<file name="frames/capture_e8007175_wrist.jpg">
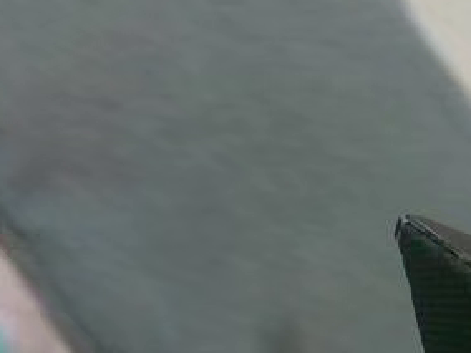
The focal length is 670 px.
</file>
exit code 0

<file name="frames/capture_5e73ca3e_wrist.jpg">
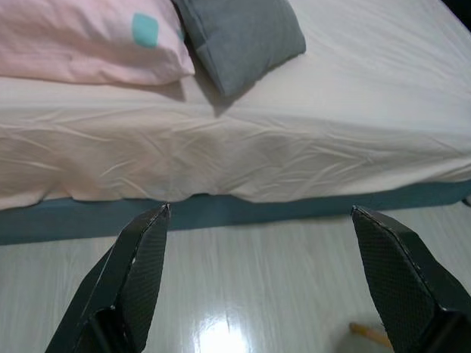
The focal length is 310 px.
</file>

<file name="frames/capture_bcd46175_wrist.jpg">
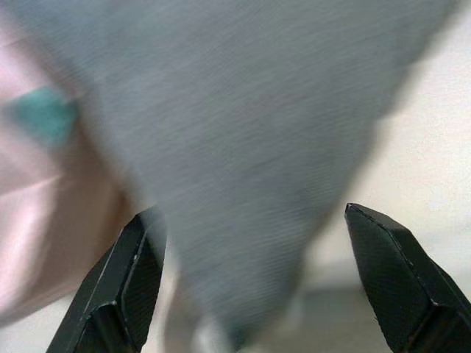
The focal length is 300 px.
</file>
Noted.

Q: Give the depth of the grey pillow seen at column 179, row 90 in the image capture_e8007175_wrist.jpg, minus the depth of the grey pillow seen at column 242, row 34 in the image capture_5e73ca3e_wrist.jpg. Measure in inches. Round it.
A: -10 in.
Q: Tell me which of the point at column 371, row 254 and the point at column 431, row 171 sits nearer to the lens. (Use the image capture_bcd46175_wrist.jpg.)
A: The point at column 371, row 254.
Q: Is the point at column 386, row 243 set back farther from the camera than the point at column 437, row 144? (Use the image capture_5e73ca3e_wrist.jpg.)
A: No.
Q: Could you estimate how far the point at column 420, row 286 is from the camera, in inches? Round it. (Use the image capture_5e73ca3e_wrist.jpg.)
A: 3 in.
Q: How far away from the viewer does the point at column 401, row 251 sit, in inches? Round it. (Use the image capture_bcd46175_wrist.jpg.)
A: 3 in.
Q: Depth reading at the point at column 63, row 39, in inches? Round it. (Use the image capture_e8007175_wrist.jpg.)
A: 9 in.
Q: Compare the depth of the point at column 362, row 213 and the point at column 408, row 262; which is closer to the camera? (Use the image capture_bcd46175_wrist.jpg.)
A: The point at column 408, row 262.
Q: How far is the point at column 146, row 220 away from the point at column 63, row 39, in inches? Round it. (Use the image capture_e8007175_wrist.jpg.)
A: 3 in.
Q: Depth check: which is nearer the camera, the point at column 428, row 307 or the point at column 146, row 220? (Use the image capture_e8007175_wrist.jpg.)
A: The point at column 428, row 307.
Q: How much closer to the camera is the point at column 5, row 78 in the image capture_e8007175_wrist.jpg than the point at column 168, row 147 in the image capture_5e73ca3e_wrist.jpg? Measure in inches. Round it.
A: 13 in.
